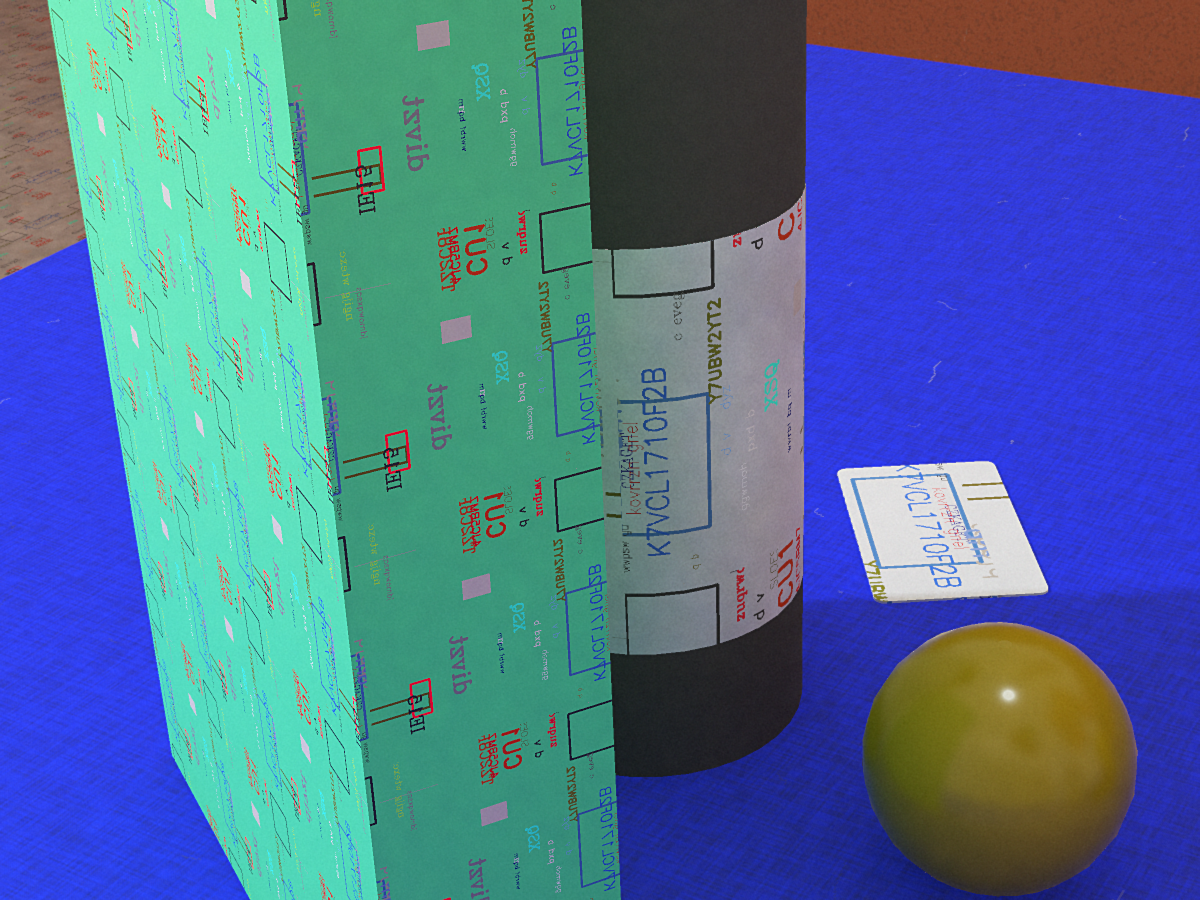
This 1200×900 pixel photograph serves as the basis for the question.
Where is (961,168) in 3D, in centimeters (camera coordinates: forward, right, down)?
(97.6, 16.8, -13.1)

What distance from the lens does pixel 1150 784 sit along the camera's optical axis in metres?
0.562

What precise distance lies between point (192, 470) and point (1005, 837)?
0.673 ft

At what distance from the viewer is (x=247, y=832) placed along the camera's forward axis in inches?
20.26

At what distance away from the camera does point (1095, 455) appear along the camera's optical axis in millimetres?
725

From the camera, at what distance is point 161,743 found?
0.597 m

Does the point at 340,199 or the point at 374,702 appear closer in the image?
the point at 340,199

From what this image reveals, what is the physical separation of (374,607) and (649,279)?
0.501 feet

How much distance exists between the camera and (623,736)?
568 mm

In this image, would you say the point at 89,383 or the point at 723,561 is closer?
the point at 723,561

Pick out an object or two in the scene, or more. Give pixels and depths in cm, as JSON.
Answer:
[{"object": "card", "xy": [939, 533], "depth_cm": 68.1}]

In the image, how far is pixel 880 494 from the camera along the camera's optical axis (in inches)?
27.77

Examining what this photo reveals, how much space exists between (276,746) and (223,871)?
0.101m

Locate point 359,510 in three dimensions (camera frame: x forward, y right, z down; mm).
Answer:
(369, -42, 11)

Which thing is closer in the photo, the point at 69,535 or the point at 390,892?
the point at 390,892

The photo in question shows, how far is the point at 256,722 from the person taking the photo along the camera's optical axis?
472 millimetres

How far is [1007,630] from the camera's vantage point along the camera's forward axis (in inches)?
20.12

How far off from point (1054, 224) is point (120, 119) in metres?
0.552
